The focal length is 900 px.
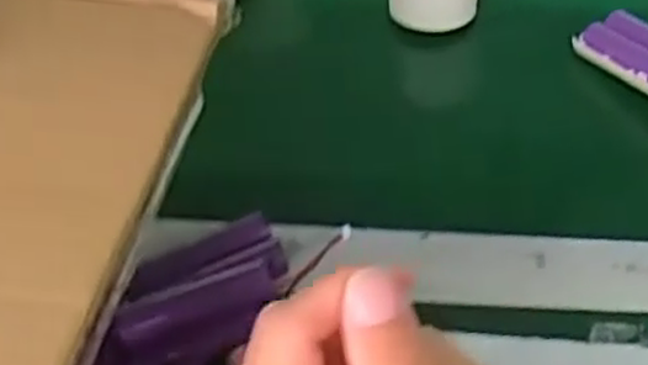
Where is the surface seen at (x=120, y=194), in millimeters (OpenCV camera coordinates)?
(-58, 3, 272)

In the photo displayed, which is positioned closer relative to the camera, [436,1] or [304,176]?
[436,1]

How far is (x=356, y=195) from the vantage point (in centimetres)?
62.7

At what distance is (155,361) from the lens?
38.7 cm

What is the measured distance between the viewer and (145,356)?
0.39 m

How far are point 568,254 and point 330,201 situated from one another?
9.05 inches

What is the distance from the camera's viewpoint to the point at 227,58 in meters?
0.61

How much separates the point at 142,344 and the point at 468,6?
28.8 centimetres

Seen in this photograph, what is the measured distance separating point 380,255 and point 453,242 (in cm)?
3.7

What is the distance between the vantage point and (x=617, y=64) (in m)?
0.50

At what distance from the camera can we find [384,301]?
0.783ft

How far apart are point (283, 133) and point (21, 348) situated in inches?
15.32

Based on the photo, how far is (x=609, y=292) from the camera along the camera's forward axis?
411 mm

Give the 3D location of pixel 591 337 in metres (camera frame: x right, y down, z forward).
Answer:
(0.120, 0.070, 0.394)

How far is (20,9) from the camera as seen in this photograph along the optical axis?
33.4 cm

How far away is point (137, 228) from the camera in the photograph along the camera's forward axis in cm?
26.7

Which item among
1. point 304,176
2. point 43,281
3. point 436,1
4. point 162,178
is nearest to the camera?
point 43,281

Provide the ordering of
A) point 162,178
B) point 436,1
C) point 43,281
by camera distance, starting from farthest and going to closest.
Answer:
point 436,1 → point 162,178 → point 43,281

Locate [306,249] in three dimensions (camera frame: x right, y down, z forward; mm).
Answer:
(-8, 32, 443)

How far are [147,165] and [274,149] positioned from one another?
13.16 inches

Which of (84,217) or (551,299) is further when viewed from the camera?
(551,299)

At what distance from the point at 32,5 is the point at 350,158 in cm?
31.9

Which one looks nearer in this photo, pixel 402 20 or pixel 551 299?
pixel 551 299
